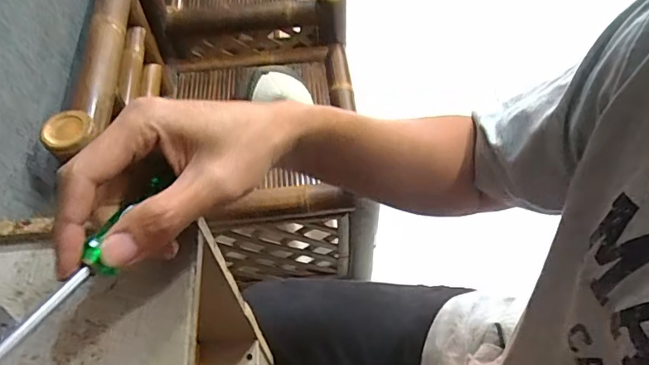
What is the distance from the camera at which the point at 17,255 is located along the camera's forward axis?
31.2cm

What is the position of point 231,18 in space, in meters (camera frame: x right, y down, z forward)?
(-0.215, -0.378, 1.119)

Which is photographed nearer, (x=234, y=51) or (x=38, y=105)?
(x=38, y=105)

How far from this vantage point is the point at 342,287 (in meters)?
0.694

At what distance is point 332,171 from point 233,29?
35.24 inches

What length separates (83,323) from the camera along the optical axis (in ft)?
0.949

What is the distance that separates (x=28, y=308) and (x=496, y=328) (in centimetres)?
45.5

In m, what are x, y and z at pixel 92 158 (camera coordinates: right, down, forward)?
(-0.113, -0.012, 0.236)

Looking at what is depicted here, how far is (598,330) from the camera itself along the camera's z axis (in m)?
0.324

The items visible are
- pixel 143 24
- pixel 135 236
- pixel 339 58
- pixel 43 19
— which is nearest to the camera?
pixel 135 236

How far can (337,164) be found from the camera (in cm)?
37.7

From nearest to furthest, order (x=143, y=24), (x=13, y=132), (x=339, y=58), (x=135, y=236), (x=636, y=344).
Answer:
(x=135, y=236), (x=636, y=344), (x=13, y=132), (x=143, y=24), (x=339, y=58)

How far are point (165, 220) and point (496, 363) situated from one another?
1.273 feet

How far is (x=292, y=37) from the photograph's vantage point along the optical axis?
3.950 feet

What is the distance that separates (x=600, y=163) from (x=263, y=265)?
830 millimetres

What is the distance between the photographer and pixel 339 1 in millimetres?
1130

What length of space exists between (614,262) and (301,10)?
952 mm

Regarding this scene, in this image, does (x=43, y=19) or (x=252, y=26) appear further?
(x=252, y=26)

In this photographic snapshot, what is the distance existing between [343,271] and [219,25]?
65.2cm

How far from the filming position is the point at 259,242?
0.978m

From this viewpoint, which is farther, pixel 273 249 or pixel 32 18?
pixel 273 249

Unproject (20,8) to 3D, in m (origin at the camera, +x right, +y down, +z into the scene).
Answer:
(-0.433, -0.247, 0.688)

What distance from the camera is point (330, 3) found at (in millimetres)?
1131
